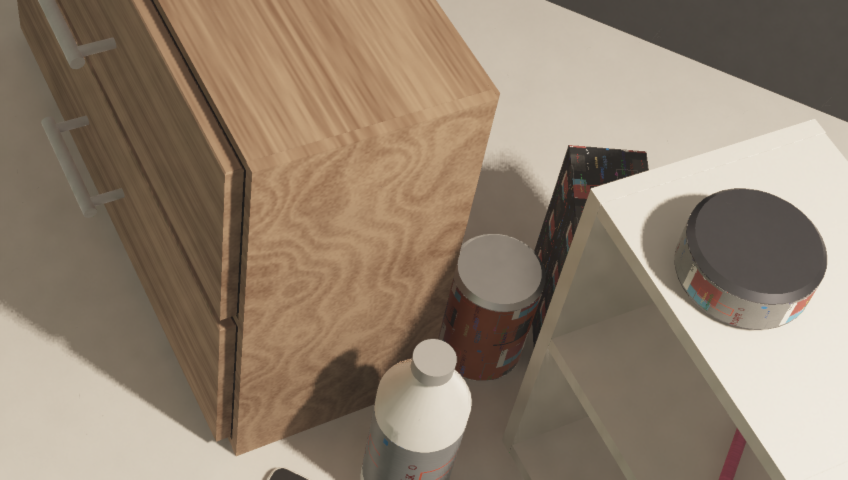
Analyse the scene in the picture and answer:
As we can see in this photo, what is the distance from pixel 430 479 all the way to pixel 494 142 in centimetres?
39.8

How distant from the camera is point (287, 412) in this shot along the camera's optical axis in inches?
43.02

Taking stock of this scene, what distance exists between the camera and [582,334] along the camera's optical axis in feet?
3.338

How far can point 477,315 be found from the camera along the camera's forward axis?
110.5cm

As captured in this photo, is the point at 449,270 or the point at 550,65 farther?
the point at 550,65

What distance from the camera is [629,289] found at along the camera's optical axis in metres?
1.006

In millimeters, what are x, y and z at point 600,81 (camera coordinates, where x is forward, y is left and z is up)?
(1406, -173, 155)

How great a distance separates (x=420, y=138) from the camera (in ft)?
2.925

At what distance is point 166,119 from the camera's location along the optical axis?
36.84 inches

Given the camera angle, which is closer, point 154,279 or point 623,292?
point 623,292

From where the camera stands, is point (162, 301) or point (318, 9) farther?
point (162, 301)

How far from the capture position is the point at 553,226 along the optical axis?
116.0cm

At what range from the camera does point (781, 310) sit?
828 millimetres

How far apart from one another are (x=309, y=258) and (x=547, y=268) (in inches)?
11.49

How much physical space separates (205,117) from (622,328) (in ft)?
1.124

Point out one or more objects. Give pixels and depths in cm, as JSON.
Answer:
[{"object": "bottle", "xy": [418, 417], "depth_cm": 99.2}]

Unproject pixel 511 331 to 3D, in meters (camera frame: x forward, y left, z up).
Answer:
(1.122, -0.068, -0.071)

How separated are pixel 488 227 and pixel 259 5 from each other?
16.38 inches
